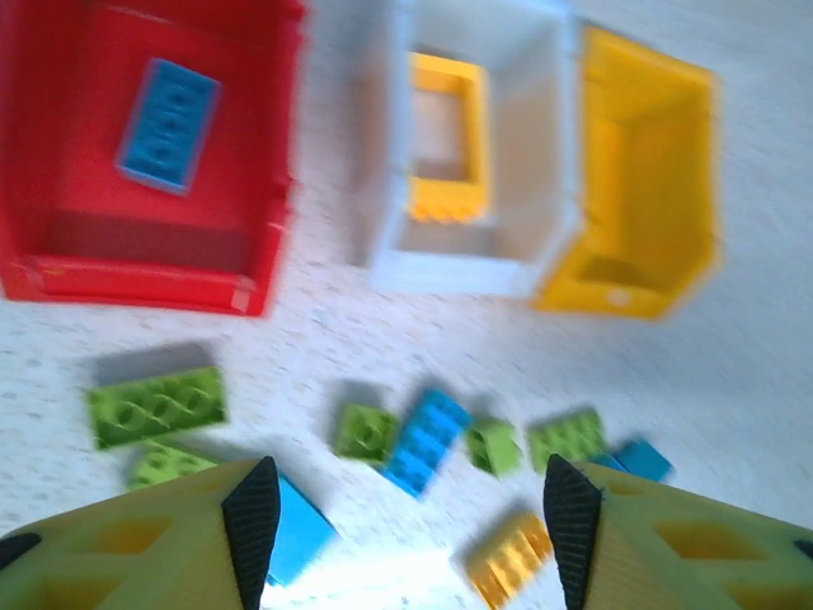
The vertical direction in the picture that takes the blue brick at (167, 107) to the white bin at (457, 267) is down.
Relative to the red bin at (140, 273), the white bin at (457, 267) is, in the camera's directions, 15.7 centimeters right, 0.8 centimeters up and 6.9 centimeters forward.
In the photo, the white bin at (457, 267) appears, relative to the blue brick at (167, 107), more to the right.
